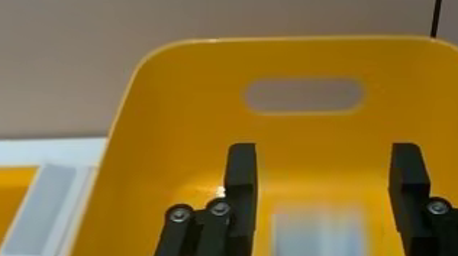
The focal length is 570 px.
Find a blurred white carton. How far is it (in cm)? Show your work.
Pixel: (318, 242)
Opposite edges: (271, 247), (367, 247)
Apparent size = 367 - 271 = 96 px
True size ≈ 6.3 cm
Depth = focal length · true size / apparent size = 570 · 6.3 / 96 = 37.4 cm
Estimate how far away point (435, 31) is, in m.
0.415
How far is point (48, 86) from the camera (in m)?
0.430
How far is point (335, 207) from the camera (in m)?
0.397
